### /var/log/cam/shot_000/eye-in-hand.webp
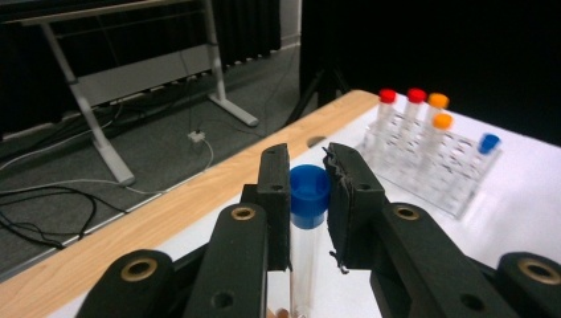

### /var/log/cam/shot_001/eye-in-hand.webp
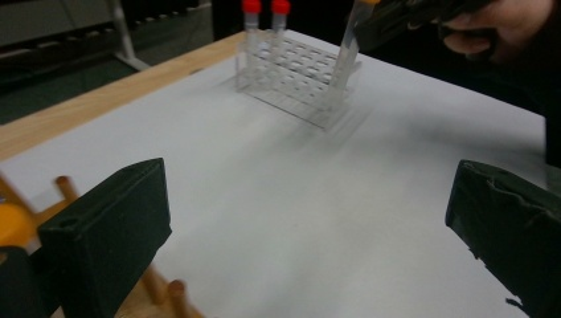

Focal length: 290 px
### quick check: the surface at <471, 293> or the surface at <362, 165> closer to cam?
the surface at <471, 293>

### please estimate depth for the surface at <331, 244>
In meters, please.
0.26 meters

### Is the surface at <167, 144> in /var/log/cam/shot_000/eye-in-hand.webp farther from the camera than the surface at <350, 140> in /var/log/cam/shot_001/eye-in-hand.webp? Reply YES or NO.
YES

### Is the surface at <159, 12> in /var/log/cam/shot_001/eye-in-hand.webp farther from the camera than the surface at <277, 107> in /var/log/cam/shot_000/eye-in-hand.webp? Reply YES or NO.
YES

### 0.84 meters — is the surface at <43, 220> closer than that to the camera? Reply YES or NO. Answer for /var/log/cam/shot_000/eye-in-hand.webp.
NO

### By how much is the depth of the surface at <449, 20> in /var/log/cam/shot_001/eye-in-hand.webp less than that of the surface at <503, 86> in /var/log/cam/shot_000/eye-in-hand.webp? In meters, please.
0.61 meters

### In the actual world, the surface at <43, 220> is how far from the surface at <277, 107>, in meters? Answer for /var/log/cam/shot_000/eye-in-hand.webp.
1.32 meters

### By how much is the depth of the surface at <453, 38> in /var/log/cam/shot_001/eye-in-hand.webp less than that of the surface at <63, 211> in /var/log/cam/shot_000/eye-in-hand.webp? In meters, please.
0.94 meters

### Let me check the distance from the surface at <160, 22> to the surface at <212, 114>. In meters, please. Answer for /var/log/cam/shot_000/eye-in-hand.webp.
0.64 meters

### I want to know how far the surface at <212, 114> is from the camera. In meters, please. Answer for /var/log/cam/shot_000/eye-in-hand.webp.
1.82 meters

